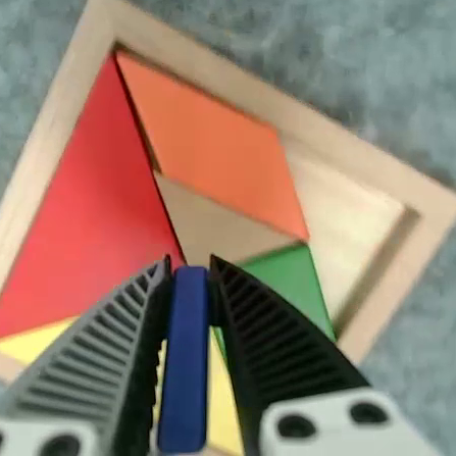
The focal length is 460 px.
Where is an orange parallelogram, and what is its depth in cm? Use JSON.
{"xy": [218, 150], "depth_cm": 12.4}
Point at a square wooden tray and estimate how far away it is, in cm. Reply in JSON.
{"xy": [34, 160], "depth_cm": 12.5}
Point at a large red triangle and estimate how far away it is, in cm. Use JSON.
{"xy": [96, 221], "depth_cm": 13.0}
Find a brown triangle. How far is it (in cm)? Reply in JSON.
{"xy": [218, 232], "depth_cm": 13.2}
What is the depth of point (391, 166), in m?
0.12
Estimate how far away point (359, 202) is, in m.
0.13
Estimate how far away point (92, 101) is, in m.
0.12
